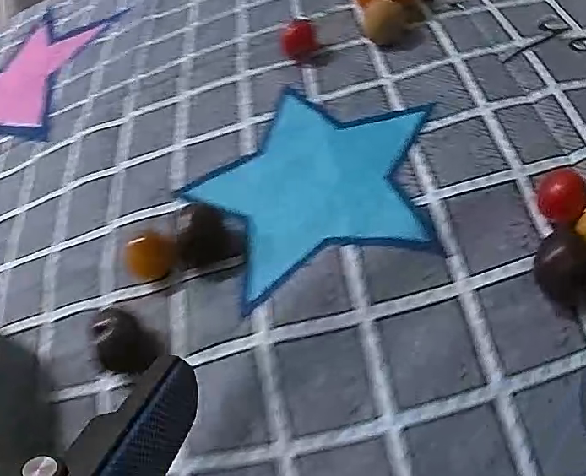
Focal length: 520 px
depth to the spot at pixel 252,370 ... 7.7 inches
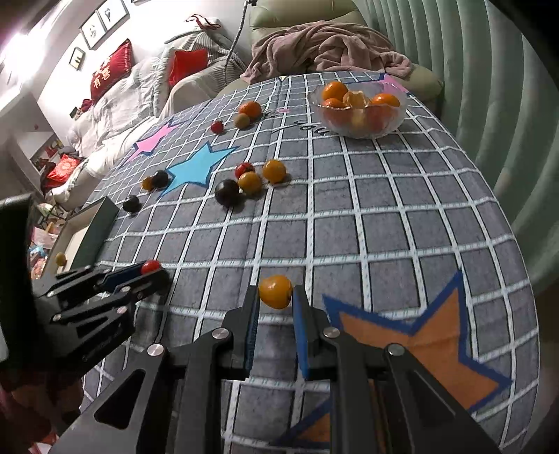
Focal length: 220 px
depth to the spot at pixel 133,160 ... 17.0 inches
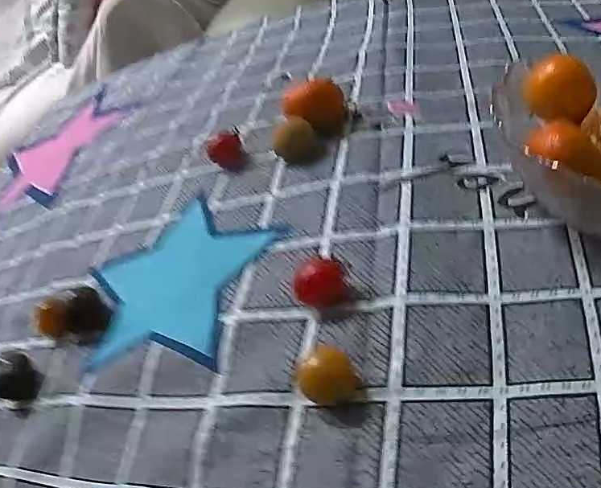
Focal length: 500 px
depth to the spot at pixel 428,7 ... 16.9 inches
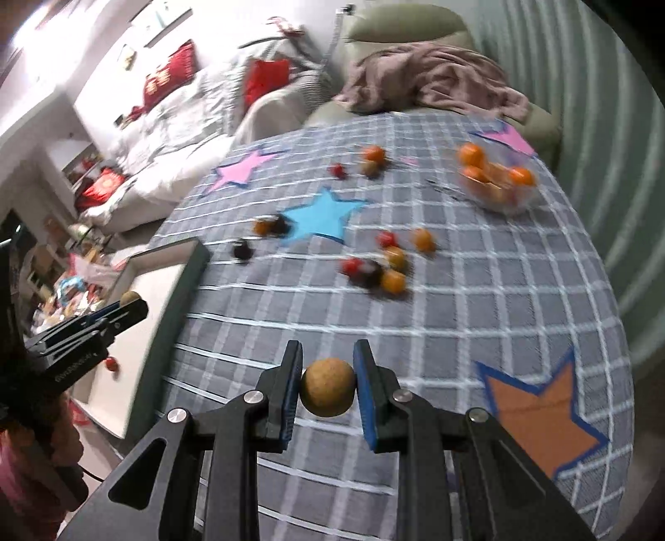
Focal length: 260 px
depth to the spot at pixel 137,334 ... 11.6 inches
